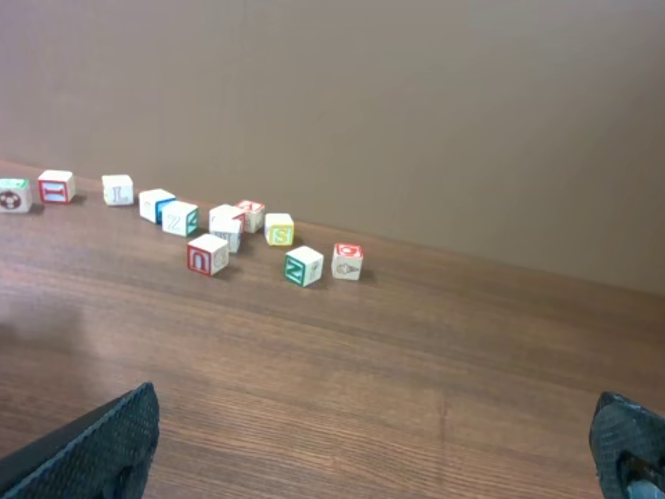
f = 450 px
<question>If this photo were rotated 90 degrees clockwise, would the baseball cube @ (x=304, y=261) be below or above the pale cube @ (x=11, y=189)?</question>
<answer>Below.</answer>
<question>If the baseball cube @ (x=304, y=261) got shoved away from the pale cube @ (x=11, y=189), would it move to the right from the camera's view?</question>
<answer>Yes.</answer>
